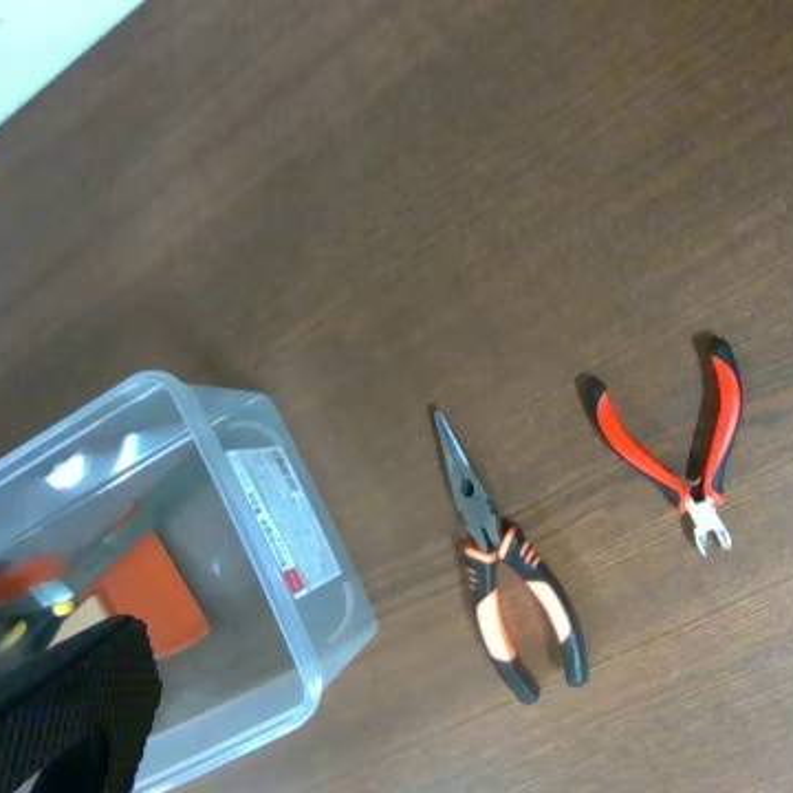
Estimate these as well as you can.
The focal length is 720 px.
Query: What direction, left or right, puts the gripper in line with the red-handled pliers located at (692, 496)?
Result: Right.
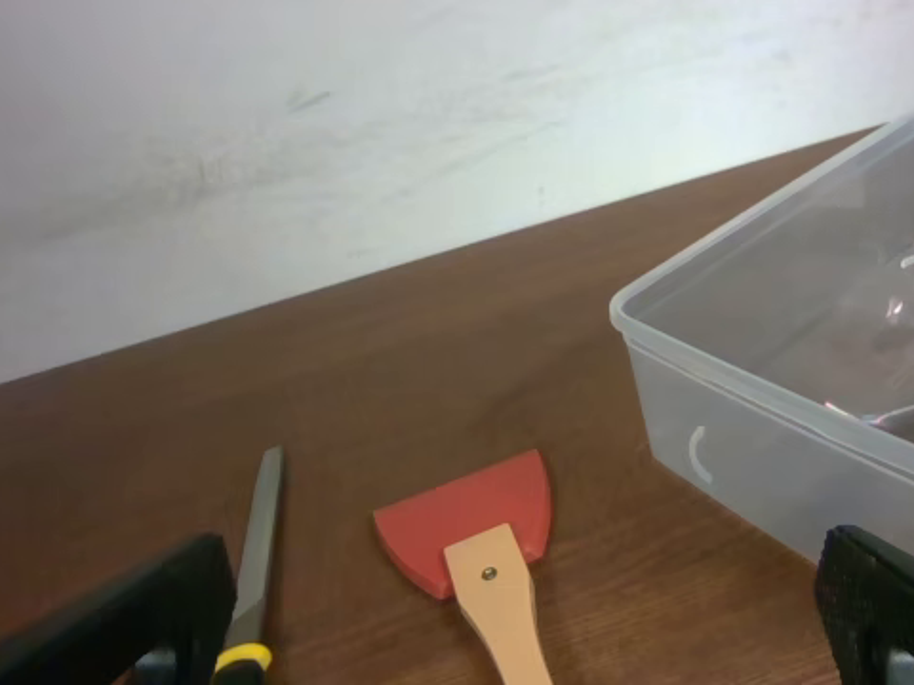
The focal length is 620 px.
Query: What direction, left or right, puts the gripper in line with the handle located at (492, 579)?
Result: Left.
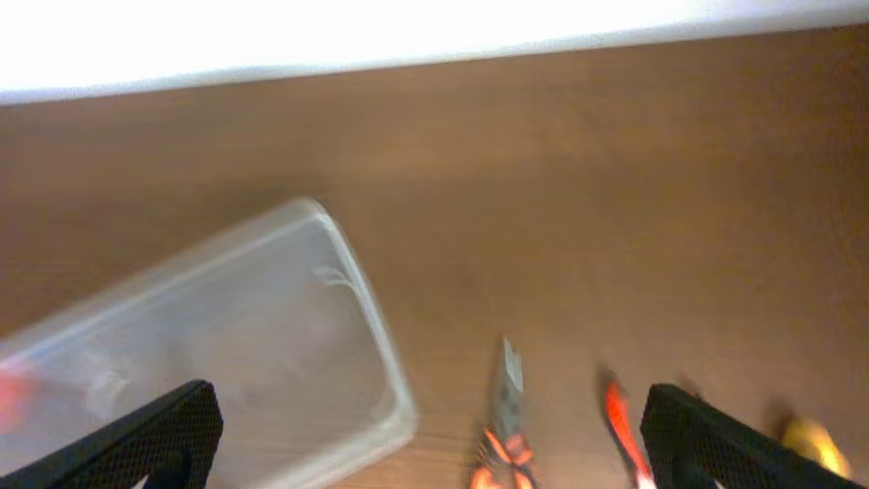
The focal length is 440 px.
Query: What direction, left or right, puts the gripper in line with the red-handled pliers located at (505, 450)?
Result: Right.
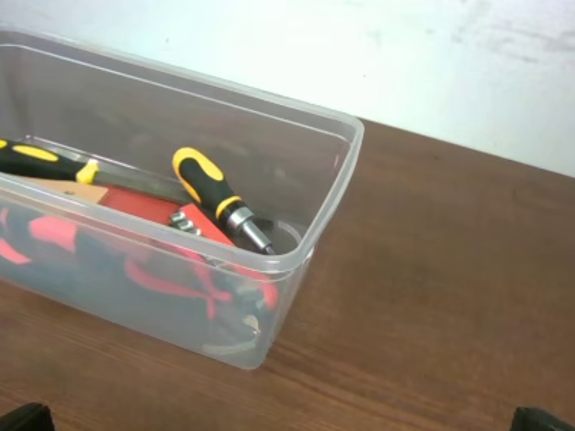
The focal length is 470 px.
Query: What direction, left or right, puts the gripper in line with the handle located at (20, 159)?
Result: Left.
